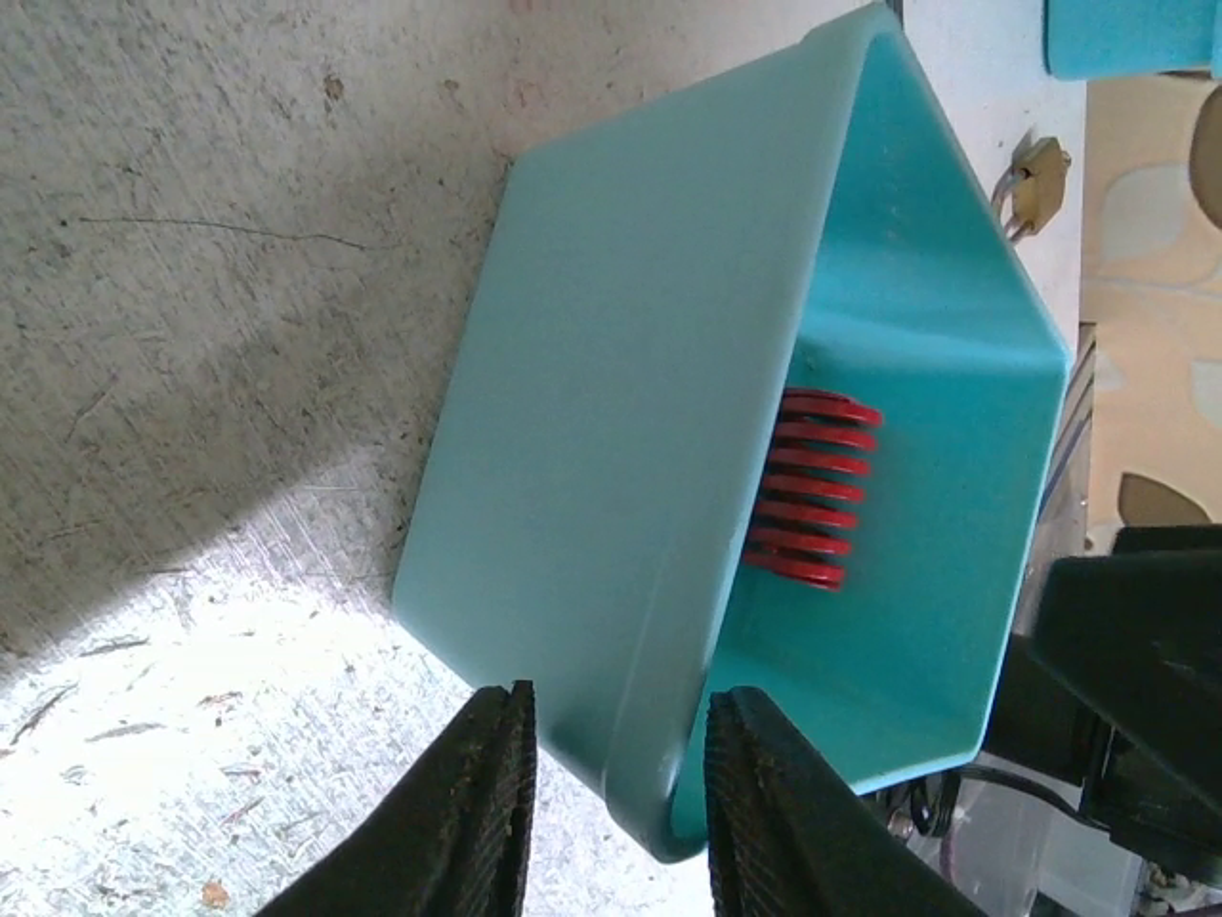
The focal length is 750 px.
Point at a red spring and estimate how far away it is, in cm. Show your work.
Position in the image: (799, 520)
Endpoints: (790, 578), (834, 394)
Apparent size = sqrt((834 - 790)**2 + (578 - 394)**2) = 189 px
Physical size ~ 4.9 cm
Distance from the camera = focal length * physical size / apparent size = 750 * 4.9 / 189 = 19.4 cm
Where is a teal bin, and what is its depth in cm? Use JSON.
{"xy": [778, 224], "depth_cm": 9.3}
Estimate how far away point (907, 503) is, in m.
0.21
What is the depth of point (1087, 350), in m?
0.55
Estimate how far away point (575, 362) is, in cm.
11.5
